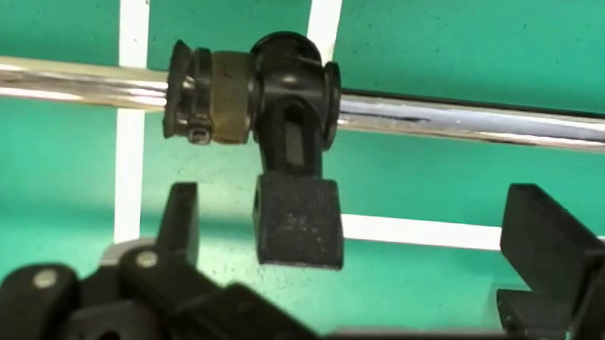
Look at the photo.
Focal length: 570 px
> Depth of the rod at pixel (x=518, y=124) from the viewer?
21.2 cm
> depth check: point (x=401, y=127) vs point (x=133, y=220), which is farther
Point (x=133, y=220)
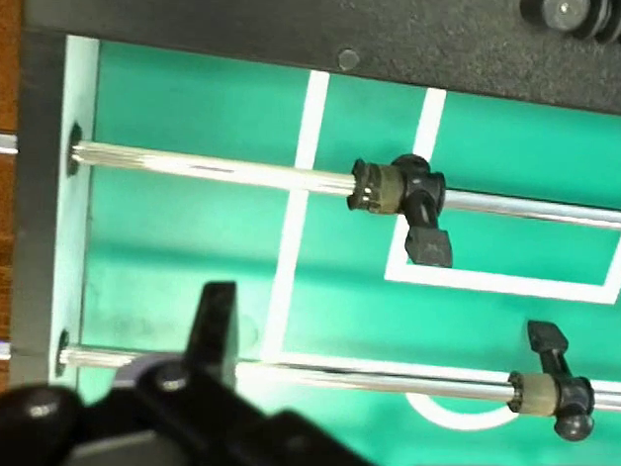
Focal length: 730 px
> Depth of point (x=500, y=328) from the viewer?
63.0 cm
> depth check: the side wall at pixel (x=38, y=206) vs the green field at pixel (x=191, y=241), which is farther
The green field
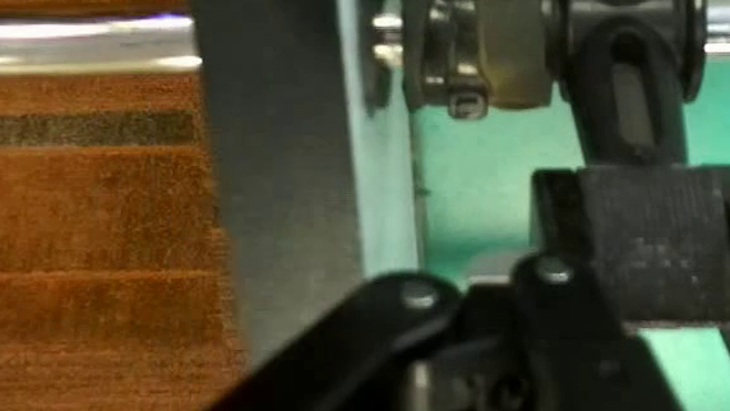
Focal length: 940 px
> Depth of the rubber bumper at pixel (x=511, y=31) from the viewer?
17.6 cm
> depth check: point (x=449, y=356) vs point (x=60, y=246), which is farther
Point (x=60, y=246)
